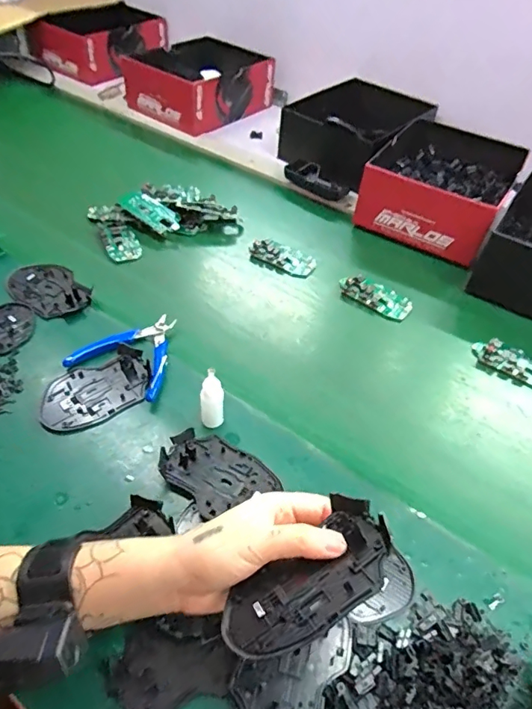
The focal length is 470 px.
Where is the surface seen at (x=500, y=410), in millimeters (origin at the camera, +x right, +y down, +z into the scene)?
(258, 63, 517)

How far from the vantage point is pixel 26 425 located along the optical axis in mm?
462

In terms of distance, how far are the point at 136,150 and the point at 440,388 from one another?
2.448ft

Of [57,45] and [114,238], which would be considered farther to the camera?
[57,45]

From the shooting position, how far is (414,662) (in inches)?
13.08

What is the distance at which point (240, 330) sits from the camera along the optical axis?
576 mm

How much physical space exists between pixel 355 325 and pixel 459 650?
0.363m

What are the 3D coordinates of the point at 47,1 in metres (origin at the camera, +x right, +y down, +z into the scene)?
(-0.466, -0.749, 1.052)

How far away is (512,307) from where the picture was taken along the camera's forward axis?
0.615 m

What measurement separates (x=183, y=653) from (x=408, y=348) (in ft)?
1.318

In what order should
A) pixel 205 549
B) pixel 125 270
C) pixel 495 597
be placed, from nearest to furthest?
pixel 205 549 → pixel 495 597 → pixel 125 270

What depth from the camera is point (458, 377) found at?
1.796ft

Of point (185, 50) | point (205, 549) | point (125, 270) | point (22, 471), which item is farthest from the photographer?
point (185, 50)

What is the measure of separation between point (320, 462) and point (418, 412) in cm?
13.4

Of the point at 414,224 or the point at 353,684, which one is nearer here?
the point at 353,684

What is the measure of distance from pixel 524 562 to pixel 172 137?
0.882 meters

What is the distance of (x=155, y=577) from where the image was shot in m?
0.302

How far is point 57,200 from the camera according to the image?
88.8 cm

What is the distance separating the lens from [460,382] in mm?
544

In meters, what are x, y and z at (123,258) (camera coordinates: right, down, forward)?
(-0.194, -0.130, 0.654)

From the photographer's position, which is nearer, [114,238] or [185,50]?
[114,238]

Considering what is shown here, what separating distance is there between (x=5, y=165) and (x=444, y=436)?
34.87 inches

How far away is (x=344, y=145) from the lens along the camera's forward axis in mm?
836
